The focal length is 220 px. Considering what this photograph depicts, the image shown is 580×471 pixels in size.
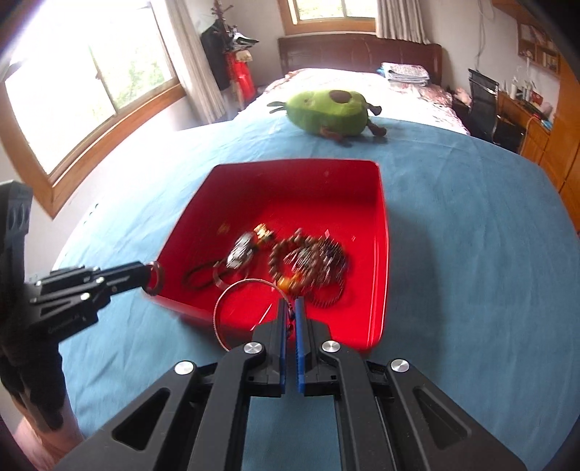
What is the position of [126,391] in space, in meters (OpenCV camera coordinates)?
(-0.226, 0.199, 0.197)

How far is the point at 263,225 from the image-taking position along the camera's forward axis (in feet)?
1.027

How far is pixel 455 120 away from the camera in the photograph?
3.520 feet

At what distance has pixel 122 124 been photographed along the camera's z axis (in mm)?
1026

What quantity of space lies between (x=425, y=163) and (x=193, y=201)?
15.78 inches

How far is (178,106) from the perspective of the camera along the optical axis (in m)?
1.426

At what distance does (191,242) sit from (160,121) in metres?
1.659

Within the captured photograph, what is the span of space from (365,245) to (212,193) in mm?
235

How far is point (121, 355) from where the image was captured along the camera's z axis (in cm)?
22.8

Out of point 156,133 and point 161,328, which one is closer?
point 161,328

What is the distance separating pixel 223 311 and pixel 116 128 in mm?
1574

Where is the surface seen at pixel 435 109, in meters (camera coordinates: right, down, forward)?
(1.099, -1.039, 1.174)

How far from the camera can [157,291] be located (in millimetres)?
165

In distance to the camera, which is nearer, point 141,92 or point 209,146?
point 209,146

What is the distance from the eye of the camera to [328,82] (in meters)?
1.614

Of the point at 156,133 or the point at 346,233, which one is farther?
the point at 156,133

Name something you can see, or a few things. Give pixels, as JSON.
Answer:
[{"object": "thin silver metal bangle", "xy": [246, 308]}]

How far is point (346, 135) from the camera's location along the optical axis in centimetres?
40.7
